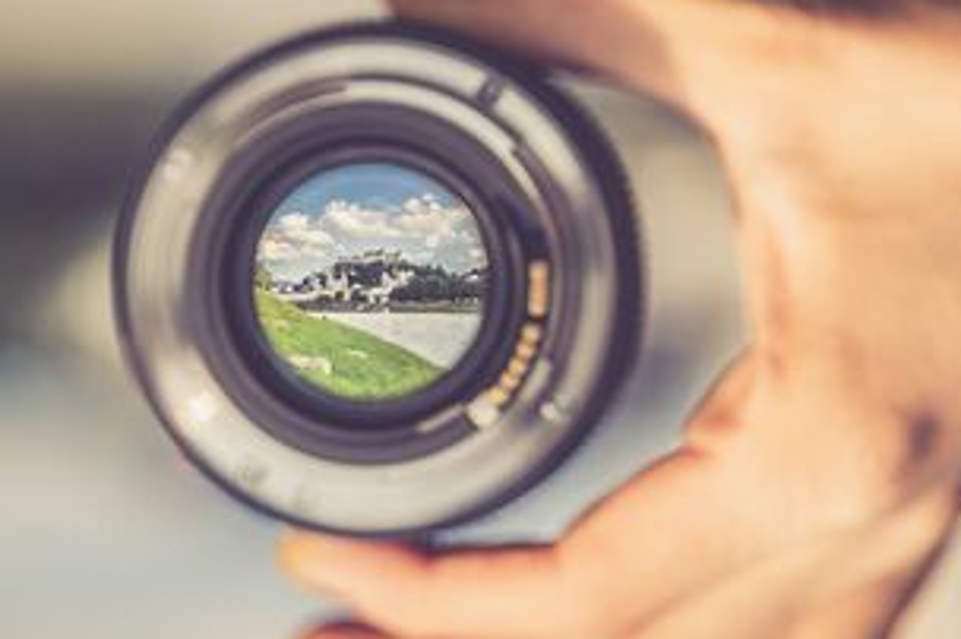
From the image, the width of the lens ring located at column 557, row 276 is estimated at 72 mm.
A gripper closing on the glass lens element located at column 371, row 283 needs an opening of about 33 mm.
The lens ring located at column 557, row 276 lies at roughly 344 mm from the camera.
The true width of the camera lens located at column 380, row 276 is 72 mm.
